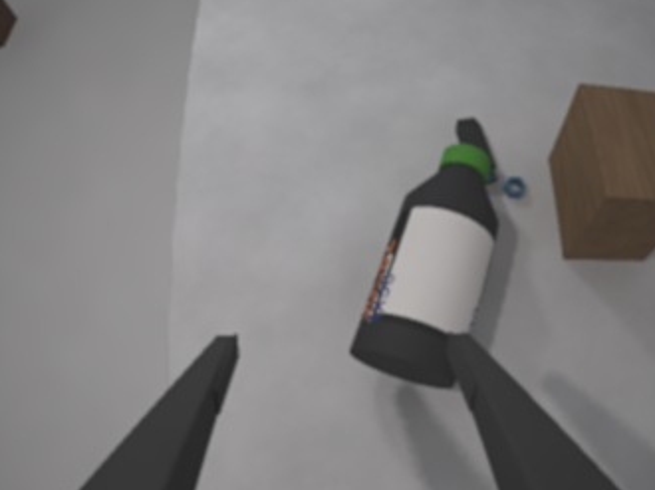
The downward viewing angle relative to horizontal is 64°.
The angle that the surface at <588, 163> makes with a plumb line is 1°.
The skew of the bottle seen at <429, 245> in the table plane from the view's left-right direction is 69°.
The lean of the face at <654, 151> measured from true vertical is 90°.
